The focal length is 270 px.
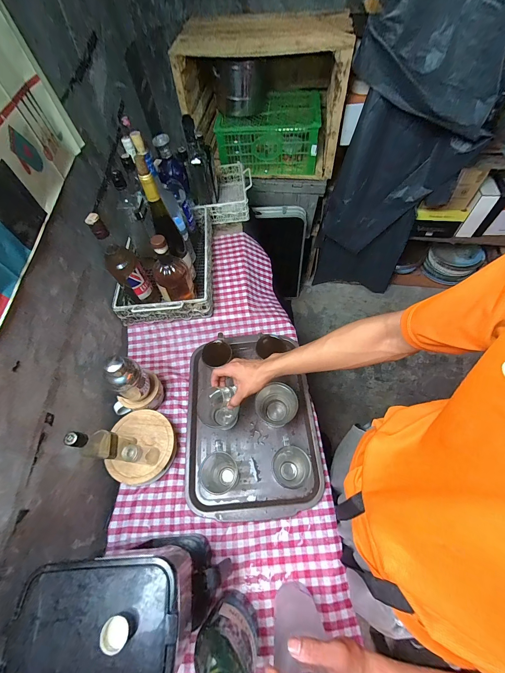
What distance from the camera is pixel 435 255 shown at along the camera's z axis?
1.429m

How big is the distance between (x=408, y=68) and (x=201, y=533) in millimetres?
1348

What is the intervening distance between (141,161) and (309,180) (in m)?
0.817

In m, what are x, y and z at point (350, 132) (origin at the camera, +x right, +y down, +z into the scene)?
(0.364, -0.759, 1.014)

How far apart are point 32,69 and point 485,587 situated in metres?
1.027

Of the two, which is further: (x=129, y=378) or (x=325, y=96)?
(x=325, y=96)

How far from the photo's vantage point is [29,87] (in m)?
0.521

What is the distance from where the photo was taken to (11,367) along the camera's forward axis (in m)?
0.421

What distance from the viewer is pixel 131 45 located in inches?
43.02

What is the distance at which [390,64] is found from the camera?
810 mm

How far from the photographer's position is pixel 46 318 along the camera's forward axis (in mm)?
502

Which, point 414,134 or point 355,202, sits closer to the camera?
point 414,134

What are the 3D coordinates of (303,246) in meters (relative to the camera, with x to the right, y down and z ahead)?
(0.270, -0.479, 1.449)

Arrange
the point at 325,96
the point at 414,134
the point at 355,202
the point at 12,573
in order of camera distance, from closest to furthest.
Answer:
the point at 12,573 < the point at 414,134 < the point at 325,96 < the point at 355,202

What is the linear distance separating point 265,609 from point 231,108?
1504 mm

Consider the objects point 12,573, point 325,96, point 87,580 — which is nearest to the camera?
point 87,580

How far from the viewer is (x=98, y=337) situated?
2.156ft

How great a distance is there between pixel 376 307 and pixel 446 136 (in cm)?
82.5

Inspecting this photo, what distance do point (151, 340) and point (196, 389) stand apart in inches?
7.85

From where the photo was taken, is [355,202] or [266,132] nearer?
[266,132]

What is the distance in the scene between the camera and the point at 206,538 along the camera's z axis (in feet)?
1.814

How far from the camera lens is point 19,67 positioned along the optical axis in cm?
50.0

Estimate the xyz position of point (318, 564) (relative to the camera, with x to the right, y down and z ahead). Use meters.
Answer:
(0.126, 0.439, 0.526)
